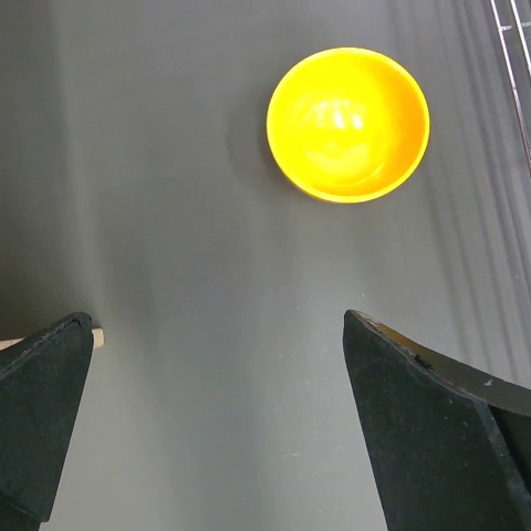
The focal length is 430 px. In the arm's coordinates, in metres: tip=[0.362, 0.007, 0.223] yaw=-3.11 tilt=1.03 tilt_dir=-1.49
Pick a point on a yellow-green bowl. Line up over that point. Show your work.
Yellow-green bowl: pixel (347, 121)
Going straight down, the gripper lands at: (238, 329)
Error right in the image ≈ 0.087 m
Error up in the image ≈ 0.158 m
Image right, in the arm's axes = (cos(yaw), sin(yaw)) = (cos(-3.11), sin(-3.11)) = (-1.000, -0.032)
Image up, in the arm's axes = (-sin(yaw), cos(yaw)) = (0.032, -1.000)
Move = error right * image right + error up * image up = 0.087 * (-1.000, -0.032) + 0.158 * (0.032, -1.000) = (-0.082, -0.161) m
Target = tip + move = (0.362, 0.007) + (-0.082, -0.161) = (0.280, -0.154) m
Length of the move = sqrt((-0.082)^2 + (-0.161)^2) = 0.181 m
Lined up already (within 0.02 m)? 0.181 >= 0.02, so no
